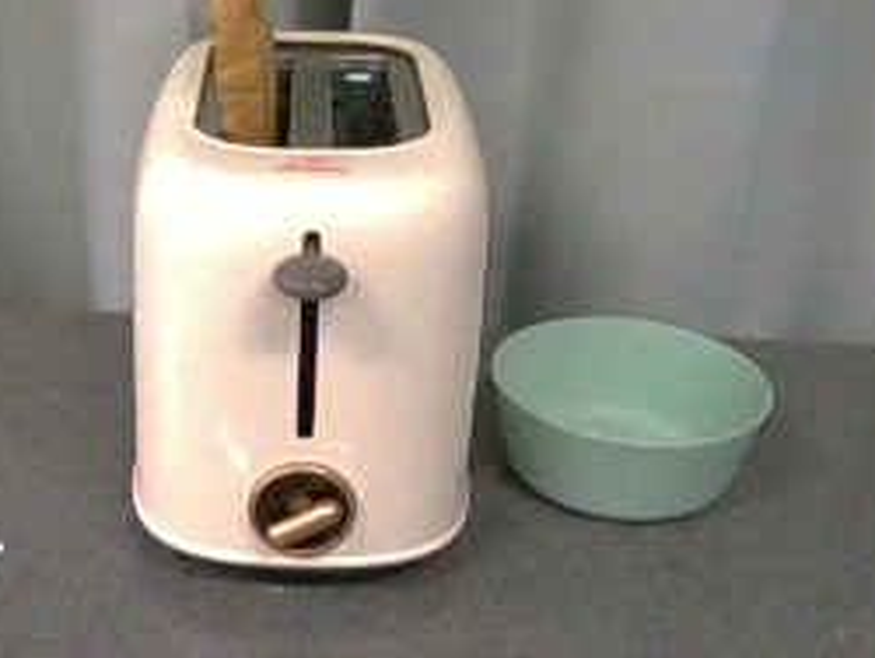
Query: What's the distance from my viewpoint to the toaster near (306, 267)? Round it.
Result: around 46 cm
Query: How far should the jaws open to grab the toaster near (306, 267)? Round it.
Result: around 12 cm
